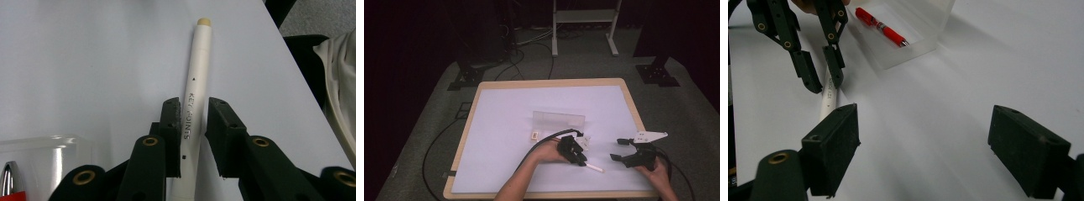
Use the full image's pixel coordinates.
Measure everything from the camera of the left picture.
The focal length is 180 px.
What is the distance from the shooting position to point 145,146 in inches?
2.49

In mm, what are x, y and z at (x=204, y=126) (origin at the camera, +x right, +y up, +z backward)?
(15, -14, -102)

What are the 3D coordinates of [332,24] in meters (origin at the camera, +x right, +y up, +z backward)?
(0.775, 0.384, -0.911)

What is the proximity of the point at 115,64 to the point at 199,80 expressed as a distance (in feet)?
0.200

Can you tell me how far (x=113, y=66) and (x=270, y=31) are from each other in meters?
0.127

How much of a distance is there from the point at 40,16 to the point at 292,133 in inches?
7.84

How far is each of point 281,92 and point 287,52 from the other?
0.036 metres

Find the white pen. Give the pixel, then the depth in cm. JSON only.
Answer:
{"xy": [195, 104], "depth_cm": 9.8}

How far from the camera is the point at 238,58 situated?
13.7cm

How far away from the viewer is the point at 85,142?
0.108 meters

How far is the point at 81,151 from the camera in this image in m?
0.106

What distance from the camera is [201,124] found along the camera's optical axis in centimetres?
10.2

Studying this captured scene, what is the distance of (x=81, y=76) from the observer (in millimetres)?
122

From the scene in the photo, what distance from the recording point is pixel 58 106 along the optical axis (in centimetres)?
11.5

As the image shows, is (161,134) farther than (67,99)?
No

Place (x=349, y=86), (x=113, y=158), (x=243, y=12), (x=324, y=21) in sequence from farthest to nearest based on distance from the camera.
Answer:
(x=324, y=21), (x=349, y=86), (x=243, y=12), (x=113, y=158)

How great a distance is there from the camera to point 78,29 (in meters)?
0.134

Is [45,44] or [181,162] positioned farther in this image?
[45,44]
